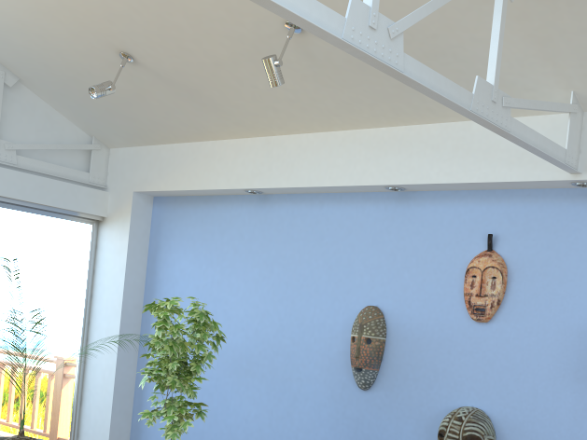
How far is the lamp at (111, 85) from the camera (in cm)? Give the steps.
Edge pixels: (131, 56), (92, 99)
Actual span ≈ 36.3 cm
Span in the image = √((131 − 92)² + (99 − 56)²) = 58 px
Focal length ≈ 830 px
Distance = focal length × actual span / span in the image = 830 × 36.3 / 58 = 519.5 cm
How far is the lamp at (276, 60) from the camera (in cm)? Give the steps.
Edge pixels: (292, 23), (271, 87)
Actual span ≈ 35.3 cm
Span in the image = √((292 − 271)² + (87 − 23)²) = 67 px
Distance = focal length × actual span / span in the image = 830 × 35.3 / 67 = 437.3 cm
